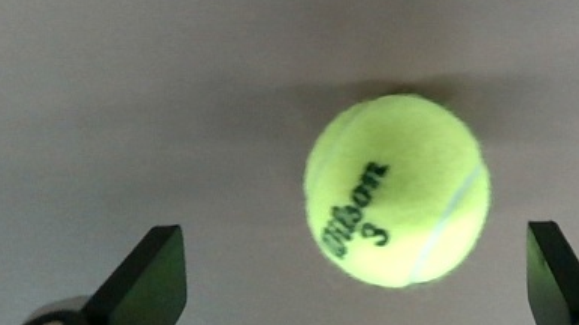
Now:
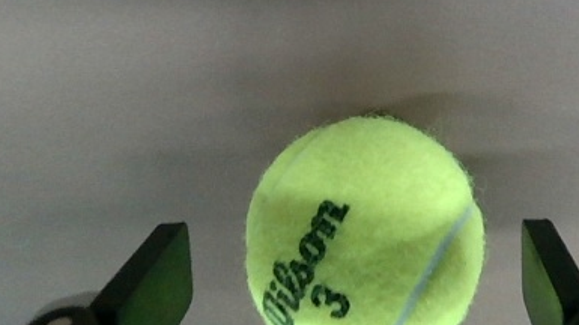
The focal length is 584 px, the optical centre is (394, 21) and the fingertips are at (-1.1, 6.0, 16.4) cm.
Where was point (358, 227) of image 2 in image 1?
[395, 181]
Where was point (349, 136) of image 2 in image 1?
[385, 112]
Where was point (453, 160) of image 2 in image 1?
[465, 129]
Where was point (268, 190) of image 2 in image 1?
[324, 153]
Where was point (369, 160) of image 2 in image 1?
[402, 131]
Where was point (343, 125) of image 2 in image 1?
[380, 103]
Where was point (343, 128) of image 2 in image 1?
[380, 105]
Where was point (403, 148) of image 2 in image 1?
[427, 121]
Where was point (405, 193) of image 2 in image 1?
[429, 156]
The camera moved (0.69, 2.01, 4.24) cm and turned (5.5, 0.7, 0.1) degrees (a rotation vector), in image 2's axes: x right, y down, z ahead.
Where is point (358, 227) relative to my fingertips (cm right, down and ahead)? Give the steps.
Match in image 1: (395, 181)
Lens distortion: small
Without the rotation = (395, 181) rotated by (-5.5, -0.7, -0.1) degrees = (388, 243)
Parallax in x = 388 - 358 = 30 px
Pixels from centre = 388 - 394 = -6 px
Depth = (focal length * move right - pixels from centre * move ahead) / parallax = (584 * 0.69 - (-6) * 4.24) / 30 = (402.96 - (-25.44)) / 30 = 428.4 / 30 = 14.3 cm
Right of the camera = (x - centre x) * depth / focal length = (358 - 394) * 14.3 / 584 = -0.9 cm
Down from the camera = (y - centre y) * depth / focal length = (227 - 21) * 14.3 / 584 = 5.0 cm
From the fingertips = (right, down, depth) - fingertips = (-0.9, 5.0, 14.3) - (-1.1, 6.0, 16.4) = (0.2, -1.0, -2.1) cm
Would closing now pinch that exact spot? maybe
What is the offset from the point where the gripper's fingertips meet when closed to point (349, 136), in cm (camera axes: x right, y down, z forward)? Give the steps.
Match in image 1: (385, 112)
Lens distortion: small
Without the rotation = (385, 112) rotated by (-5.5, -0.7, -0.1) degrees = (378, 171)
Parallax in y = 171 - 136 = 35 px
Pixels from centre = 171 - 21 = 150 px
Depth = (focal length * move down - pixels from centre * move ahead) / parallax = (584 * 2.01 - 150 * 4.24) / 35 = (1173.84 - 636) / 35 = 537.84 / 35 = 15.4 cm
Right of the camera = (x - centre x) * depth / focal length = (349 - 394) * 15.4 / 584 = -1.2 cm
Down from the camera = (y - centre y) * depth / focal length = (136 - 21) * 15.4 / 584 = 3.0 cm
From the fingertips = (right, down, depth) - fingertips = (-1.2, 3.0, 15.4) - (-1.1, 6.0, 16.4) = (-0.1, -3.0, -1.0) cm
Would closing now pinch that exact spot? no
